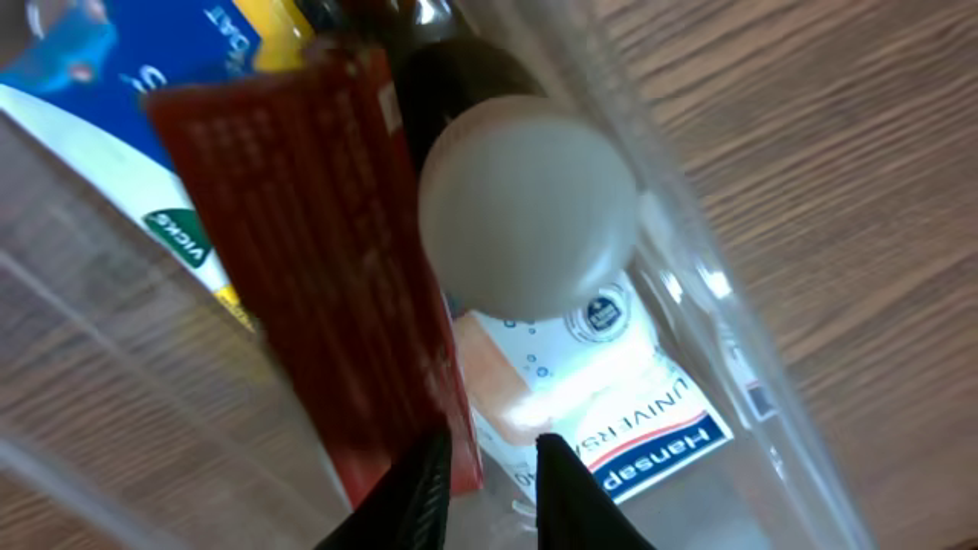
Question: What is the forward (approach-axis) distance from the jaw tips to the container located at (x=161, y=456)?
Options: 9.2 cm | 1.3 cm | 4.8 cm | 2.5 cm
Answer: 9.2 cm

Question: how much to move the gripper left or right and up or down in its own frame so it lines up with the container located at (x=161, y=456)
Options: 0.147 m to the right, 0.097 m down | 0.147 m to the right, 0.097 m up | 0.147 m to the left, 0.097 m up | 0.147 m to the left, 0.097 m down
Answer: 0.147 m to the left, 0.097 m down

